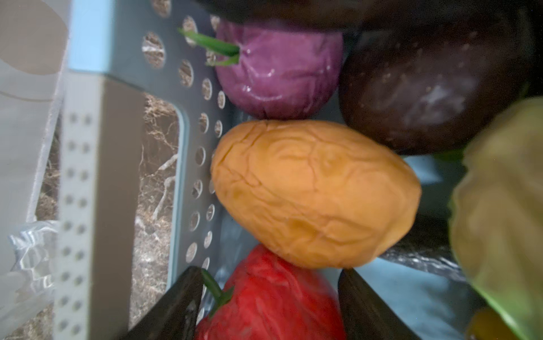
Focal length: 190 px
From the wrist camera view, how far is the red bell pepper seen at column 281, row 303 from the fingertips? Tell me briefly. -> Something like 2.0 centimetres.
